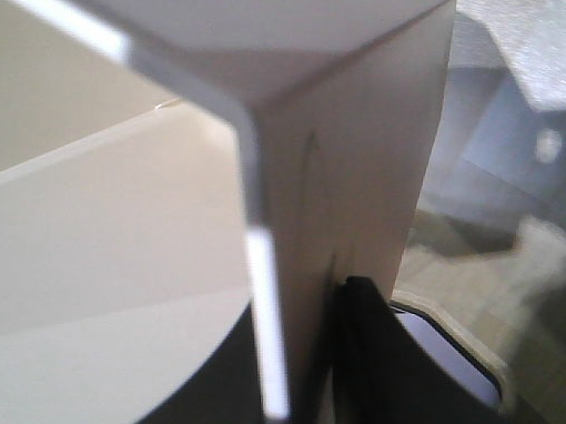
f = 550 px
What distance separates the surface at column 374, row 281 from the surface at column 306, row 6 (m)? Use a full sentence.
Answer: The Euclidean distance from the surface at column 374, row 281 to the surface at column 306, row 6 measures 0.10 metres.
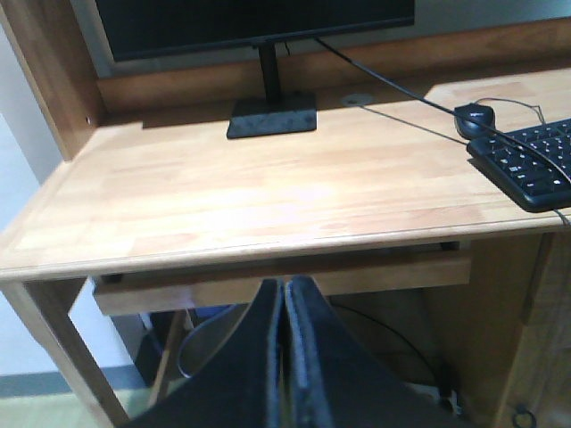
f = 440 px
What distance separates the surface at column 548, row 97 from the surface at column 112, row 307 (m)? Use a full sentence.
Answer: The Euclidean distance from the surface at column 548, row 97 to the surface at column 112, row 307 measures 0.81 metres.
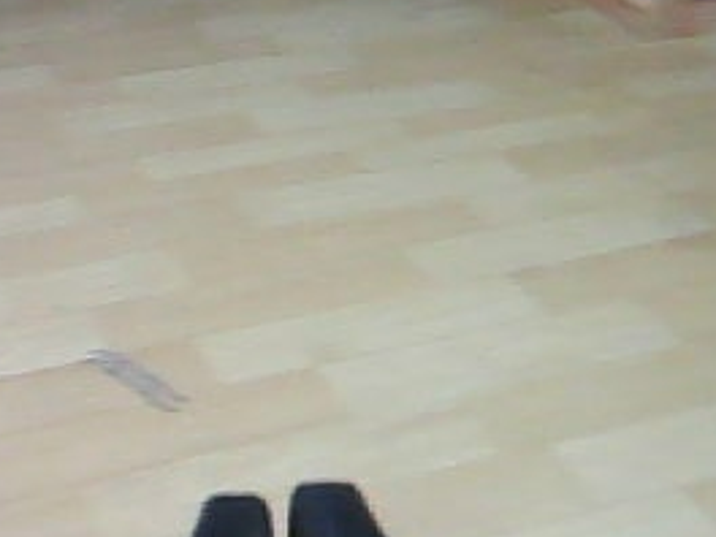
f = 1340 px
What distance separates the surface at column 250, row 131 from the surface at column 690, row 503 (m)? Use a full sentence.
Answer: The Euclidean distance from the surface at column 250, row 131 to the surface at column 690, row 503 measures 1.03 metres.
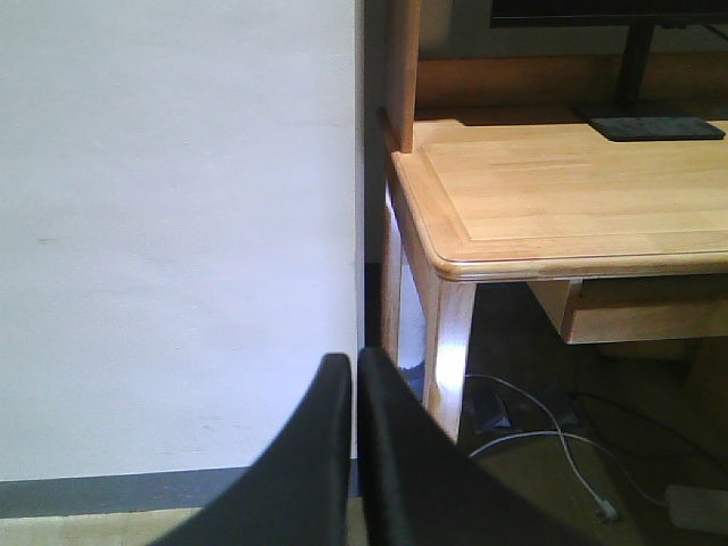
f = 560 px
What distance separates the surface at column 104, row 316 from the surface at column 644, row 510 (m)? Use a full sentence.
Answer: The Euclidean distance from the surface at column 104, row 316 to the surface at column 644, row 510 measures 1.07 metres.
